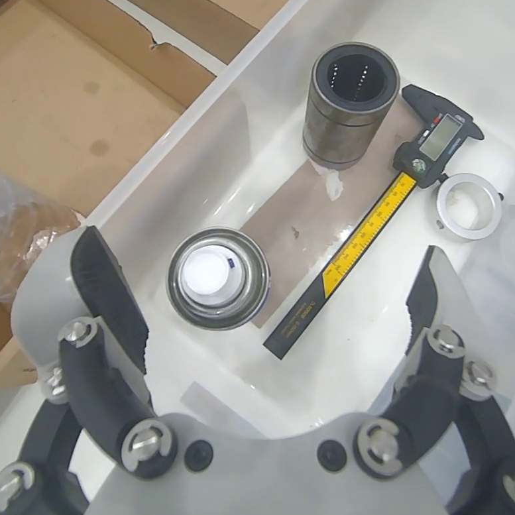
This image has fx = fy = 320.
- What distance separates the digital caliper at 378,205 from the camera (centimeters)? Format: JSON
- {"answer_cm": 22.8}
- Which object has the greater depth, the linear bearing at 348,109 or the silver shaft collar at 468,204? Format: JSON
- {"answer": "silver shaft collar"}
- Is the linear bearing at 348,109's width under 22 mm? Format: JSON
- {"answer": false}
